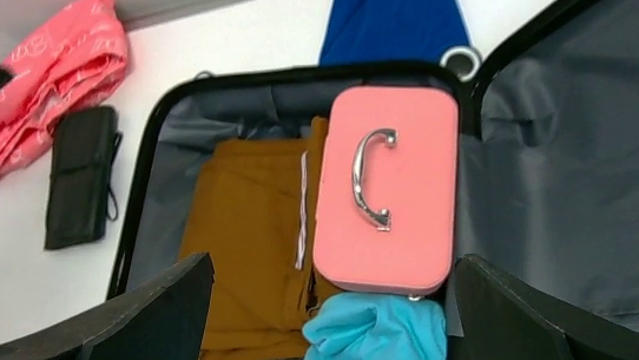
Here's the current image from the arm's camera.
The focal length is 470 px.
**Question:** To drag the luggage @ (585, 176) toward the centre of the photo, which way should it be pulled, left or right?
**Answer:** left

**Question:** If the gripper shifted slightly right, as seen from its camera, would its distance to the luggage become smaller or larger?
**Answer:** smaller

